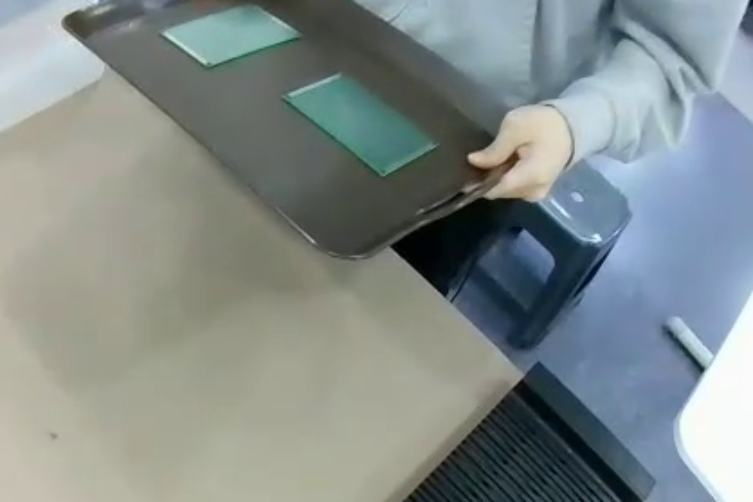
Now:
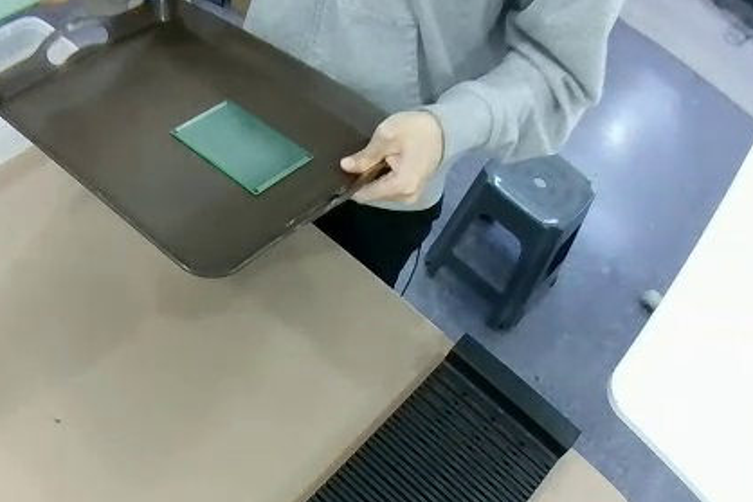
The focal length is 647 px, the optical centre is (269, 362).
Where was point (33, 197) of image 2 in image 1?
[39, 168]
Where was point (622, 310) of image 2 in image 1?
[645, 336]
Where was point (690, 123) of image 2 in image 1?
[718, 148]
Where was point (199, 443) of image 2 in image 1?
[223, 473]
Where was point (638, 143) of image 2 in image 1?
[666, 164]
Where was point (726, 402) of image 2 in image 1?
out of view
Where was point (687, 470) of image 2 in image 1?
out of view
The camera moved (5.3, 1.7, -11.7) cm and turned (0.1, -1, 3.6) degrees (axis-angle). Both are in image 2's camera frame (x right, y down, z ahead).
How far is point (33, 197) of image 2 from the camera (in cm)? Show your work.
Same point in image 1: (39, 168)
Lens distortion: too large to triangulate
Depth ≈ 85.1 cm
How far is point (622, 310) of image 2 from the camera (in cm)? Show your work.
Same point in image 1: (645, 336)
Lens distortion: too large to triangulate
Depth ≈ 185.3 cm
